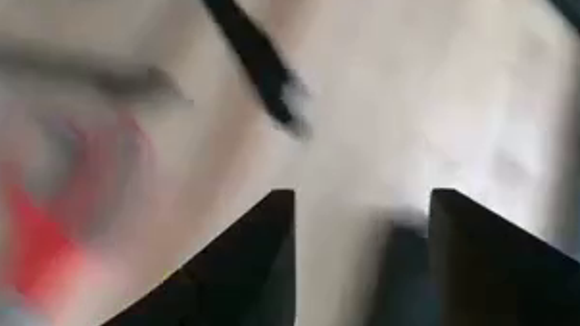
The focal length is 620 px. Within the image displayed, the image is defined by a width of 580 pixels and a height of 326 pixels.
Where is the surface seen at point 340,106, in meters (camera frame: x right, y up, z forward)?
(0.035, 0.039, 0.424)

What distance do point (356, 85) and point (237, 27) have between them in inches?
3.98

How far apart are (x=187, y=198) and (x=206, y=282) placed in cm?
28.0

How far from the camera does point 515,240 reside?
8.3 centimetres

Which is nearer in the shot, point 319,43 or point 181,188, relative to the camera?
point 181,188

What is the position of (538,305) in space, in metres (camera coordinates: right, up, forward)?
(0.027, -0.015, 0.068)

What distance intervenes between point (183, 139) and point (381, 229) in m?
0.159

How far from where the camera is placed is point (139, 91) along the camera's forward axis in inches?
13.29

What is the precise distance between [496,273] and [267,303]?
0.095 ft

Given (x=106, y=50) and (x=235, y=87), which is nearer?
(x=106, y=50)

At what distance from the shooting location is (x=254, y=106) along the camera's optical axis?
0.381 meters

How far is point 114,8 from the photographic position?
1.092 feet

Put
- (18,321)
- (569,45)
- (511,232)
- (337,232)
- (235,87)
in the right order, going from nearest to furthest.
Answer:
(511,232), (18,321), (235,87), (337,232), (569,45)

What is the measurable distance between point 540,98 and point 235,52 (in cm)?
33.6

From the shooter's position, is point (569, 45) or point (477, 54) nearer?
point (477, 54)

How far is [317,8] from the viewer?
421 mm

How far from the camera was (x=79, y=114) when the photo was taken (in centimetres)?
31.6

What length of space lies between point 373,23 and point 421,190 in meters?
0.129

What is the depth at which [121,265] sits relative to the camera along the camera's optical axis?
1.059 feet

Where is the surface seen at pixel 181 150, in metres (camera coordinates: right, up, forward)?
(-0.060, 0.007, 0.349)

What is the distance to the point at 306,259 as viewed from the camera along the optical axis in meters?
0.392

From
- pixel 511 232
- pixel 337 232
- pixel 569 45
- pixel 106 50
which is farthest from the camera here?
pixel 569 45

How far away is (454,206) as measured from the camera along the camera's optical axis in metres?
0.097
